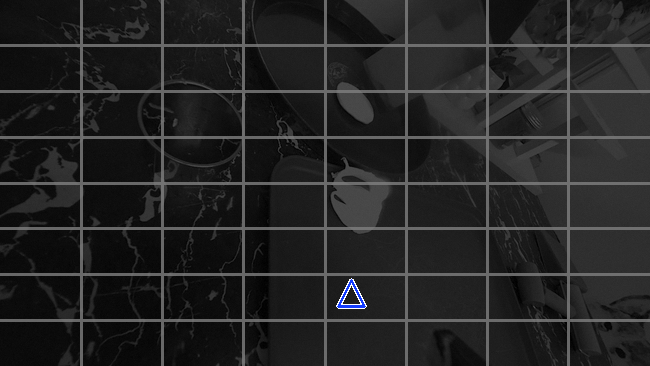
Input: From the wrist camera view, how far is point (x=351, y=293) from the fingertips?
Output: Estimated at 0.15 metres.
